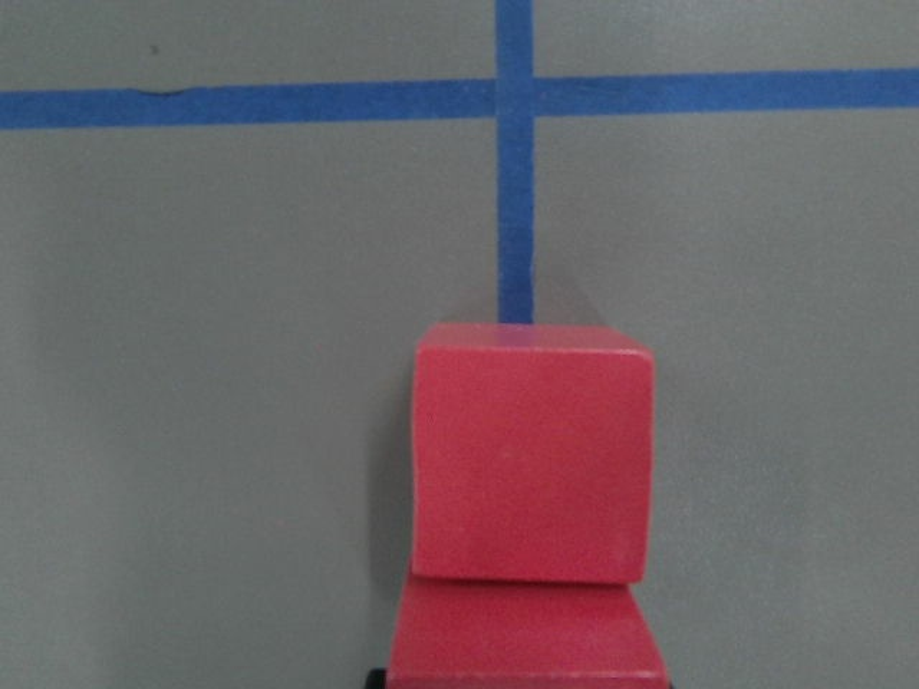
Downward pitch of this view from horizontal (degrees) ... 82
